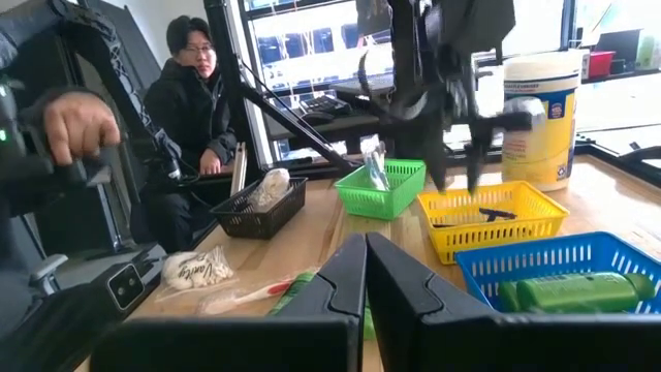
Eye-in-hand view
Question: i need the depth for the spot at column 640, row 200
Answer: 18.5 in

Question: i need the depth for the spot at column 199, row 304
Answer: 15.5 in

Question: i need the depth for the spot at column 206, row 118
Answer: 60.4 in

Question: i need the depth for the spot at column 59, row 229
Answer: 91.7 in

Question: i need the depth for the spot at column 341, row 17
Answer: 124.6 in

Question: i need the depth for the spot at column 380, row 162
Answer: 23.7 in

